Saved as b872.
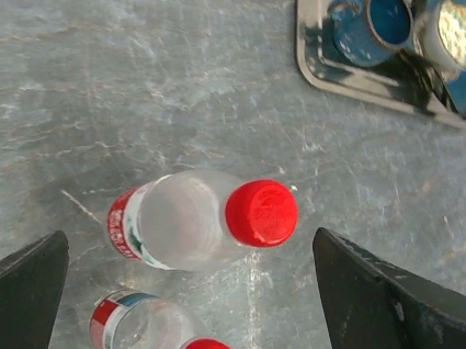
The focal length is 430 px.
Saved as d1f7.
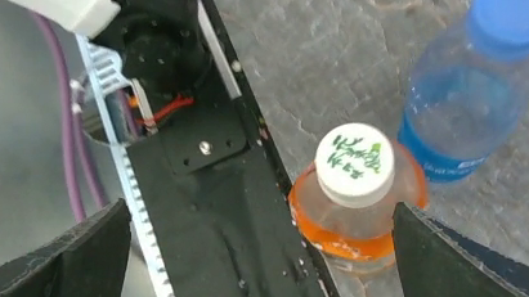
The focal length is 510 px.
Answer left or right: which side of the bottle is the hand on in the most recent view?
left
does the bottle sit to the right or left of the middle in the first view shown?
left
